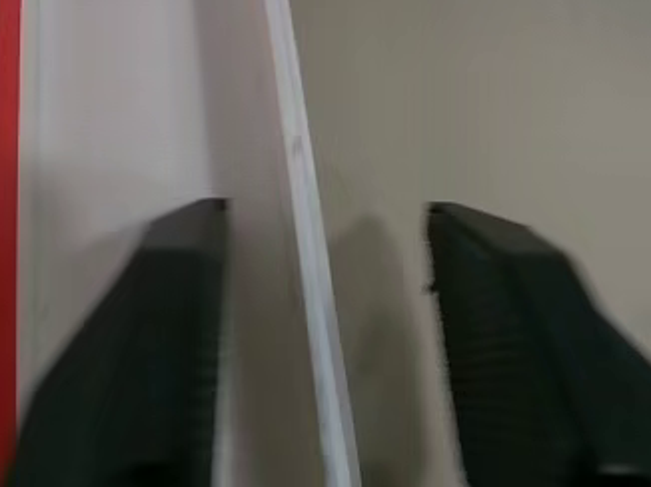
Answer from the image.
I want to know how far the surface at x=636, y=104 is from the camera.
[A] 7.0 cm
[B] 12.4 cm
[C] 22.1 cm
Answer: [B] 12.4 cm
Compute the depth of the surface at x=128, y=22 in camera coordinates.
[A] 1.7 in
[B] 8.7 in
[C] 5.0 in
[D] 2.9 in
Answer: [C] 5.0 in
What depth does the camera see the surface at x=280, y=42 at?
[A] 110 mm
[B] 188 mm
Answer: [A] 110 mm
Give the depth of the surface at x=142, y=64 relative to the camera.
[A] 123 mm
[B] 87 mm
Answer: [A] 123 mm
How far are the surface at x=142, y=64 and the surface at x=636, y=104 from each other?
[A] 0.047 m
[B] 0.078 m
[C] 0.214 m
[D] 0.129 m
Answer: [B] 0.078 m
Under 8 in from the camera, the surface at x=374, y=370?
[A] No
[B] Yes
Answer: [B] Yes
